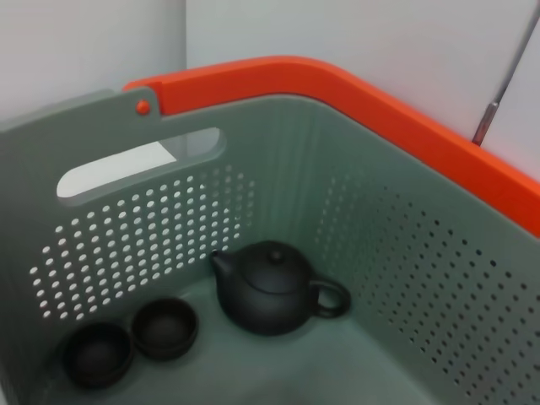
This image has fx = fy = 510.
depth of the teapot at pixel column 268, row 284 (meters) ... 0.38
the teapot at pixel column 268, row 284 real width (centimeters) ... 9
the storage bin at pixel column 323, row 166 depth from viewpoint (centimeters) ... 37
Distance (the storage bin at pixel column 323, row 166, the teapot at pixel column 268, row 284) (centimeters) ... 10
